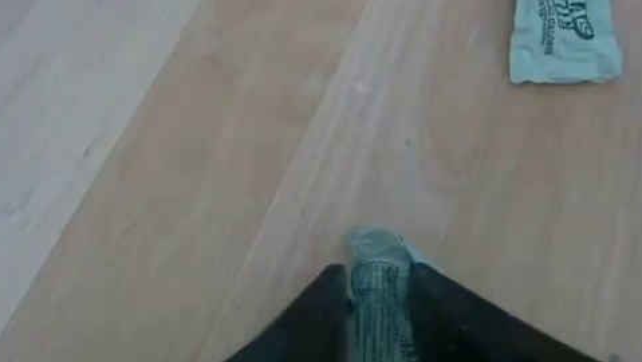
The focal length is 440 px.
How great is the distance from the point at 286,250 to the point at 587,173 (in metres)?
0.080

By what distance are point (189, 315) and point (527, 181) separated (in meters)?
0.090

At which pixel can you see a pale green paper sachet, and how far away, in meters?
[373, 345], 0.093 meters

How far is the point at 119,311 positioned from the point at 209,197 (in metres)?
0.034

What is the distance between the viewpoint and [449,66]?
12.0 centimetres

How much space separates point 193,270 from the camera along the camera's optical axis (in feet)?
0.342

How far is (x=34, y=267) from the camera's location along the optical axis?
0.343ft

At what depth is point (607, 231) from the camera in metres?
0.106

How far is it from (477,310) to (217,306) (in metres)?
0.059

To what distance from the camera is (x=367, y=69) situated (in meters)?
0.120

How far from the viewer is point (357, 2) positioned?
126 millimetres

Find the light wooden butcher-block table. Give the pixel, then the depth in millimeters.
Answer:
(169, 157), 113 millimeters

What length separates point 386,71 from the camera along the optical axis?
120 millimetres

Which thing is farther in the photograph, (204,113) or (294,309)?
(204,113)

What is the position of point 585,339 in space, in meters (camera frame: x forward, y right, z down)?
(0.098, 0.062, 0.037)

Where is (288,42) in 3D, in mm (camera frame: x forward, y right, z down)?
(123, -9, -38)

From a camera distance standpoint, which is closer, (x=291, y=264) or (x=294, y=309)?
(x=294, y=309)

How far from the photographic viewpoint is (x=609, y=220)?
0.350 ft

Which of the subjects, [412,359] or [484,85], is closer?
[412,359]
